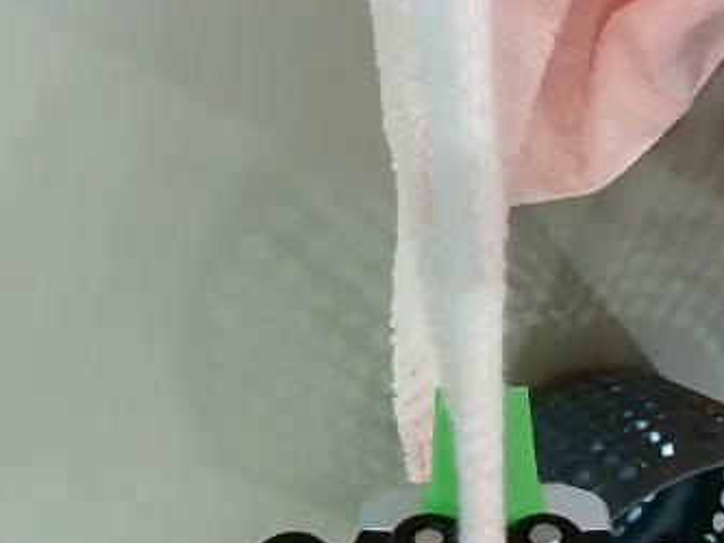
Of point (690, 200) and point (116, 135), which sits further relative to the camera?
point (690, 200)

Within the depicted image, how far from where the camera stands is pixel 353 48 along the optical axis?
1.552ft

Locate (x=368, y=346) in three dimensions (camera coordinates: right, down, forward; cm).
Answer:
(0.4, 4.9, 51.9)

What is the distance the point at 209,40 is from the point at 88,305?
183 mm

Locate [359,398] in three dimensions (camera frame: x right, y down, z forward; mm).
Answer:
(-2, 85, 526)

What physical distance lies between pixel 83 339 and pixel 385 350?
0.654 ft

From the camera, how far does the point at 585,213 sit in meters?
0.520

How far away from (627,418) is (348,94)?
0.843 feet

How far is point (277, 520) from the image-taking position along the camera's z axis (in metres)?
0.540

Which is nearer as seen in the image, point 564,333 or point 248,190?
point 248,190

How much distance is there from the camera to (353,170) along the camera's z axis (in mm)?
491

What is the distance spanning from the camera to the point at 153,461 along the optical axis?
518 millimetres

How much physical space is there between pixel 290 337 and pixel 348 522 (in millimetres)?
147

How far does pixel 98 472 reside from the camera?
0.514 metres

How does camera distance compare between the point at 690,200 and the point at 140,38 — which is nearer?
the point at 140,38

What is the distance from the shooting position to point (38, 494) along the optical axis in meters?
0.512

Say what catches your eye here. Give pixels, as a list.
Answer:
- towel (457, 268)

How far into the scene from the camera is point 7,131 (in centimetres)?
45.5
